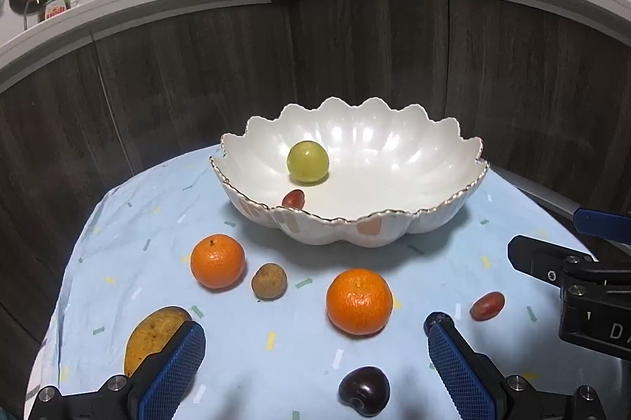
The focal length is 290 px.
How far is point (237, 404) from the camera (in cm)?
15.4
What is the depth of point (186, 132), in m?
0.50
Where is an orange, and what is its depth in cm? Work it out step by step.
Position in the image: (357, 300)
Edges: (359, 268), (359, 335)
Size in pixels = 335 - 268 = 67 px
Physical size ≈ 4.4 cm
Depth = focal length * physical size / size in pixels = 290 * 4.4 / 67 = 19.0 cm
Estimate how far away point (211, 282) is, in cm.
21.5
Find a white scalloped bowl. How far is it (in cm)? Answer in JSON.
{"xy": [404, 170], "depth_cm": 33.4}
